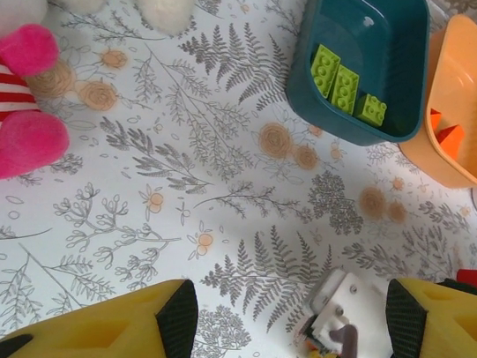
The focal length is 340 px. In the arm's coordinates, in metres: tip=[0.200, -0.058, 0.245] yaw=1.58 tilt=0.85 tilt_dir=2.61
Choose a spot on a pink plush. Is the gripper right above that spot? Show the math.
Pink plush: at (26, 89)
Going straight down, the gripper lands at: (153, 269)
Error right in the picture: about -0.102 m
Error up in the picture: about 0.127 m
Picture right, in the arm's axes = (cos(yaw), sin(yaw)) = (cos(1.58), sin(1.58)) = (-0.009, 1.000)
Picture up, in the arm's axes = (-sin(yaw), cos(yaw)) = (-1.000, -0.009)
Move = error right * picture right + error up * picture up = -0.102 * (-0.009, 1.000) + 0.127 * (-1.000, -0.009) = (-0.126, -0.103) m
Target = tip + move = (0.200, -0.058) + (-0.126, -0.103) = (0.074, -0.161) m
Length of the move = sqrt((-0.126)^2 + (-0.103)^2) = 0.163 m
Lined up (within 0.02 m)? 0.163 >= 0.02, so no
